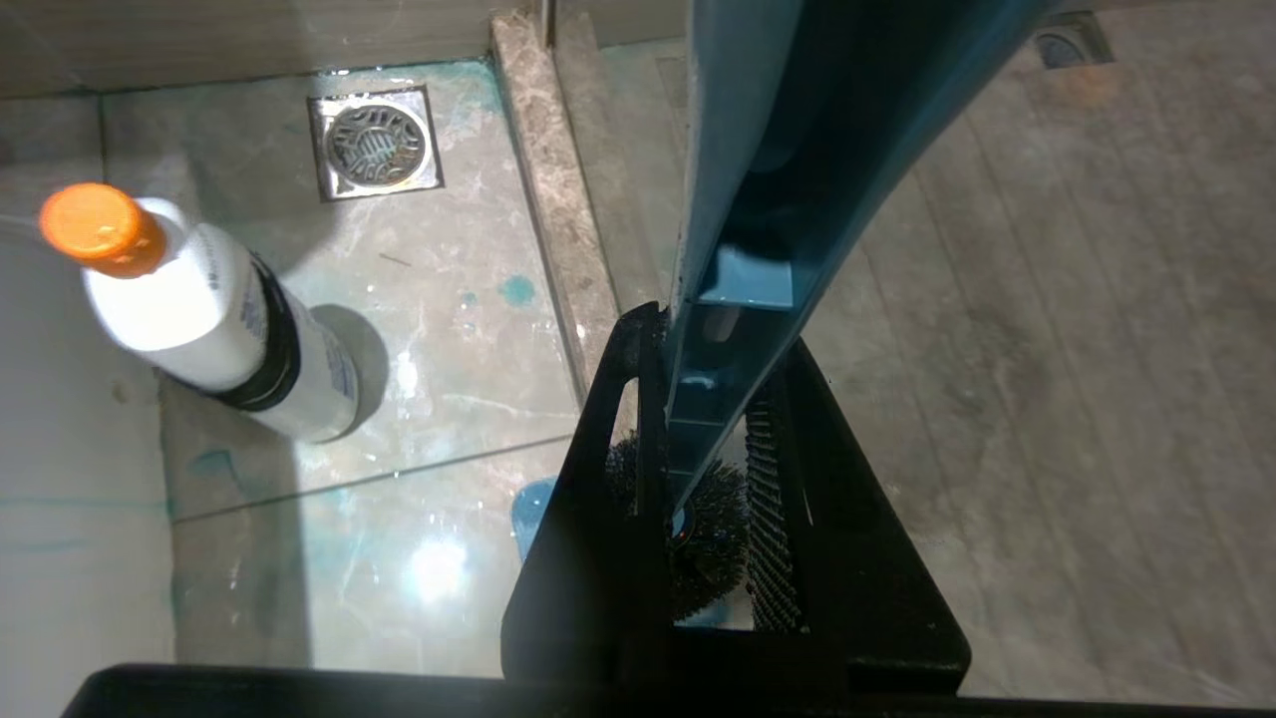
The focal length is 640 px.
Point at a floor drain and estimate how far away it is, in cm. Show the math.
Position in the image: (374, 131)
Edges: (315, 150), (433, 136)
Size in pixels = sqrt((433 - 315)^2 + (150 - 136)^2) = 119 px
Real size: about 9.7 cm
Distance from the camera = focal length * real size / size in pixels = 640 * 9.7 / 119 = 52.2 cm
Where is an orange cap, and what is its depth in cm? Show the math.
Position in the image: (95, 225)
Edges: (83, 264), (125, 194)
Size in pixels = sqrt((125 - 83)^2 + (264 - 194)^2) = 82 px
Real size: about 3.0 cm
Distance from the camera = focal length * real size / size in pixels = 640 * 3.0 / 82 = 23.4 cm
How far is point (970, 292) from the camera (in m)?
0.604
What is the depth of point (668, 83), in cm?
61.2
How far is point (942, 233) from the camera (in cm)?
61.7
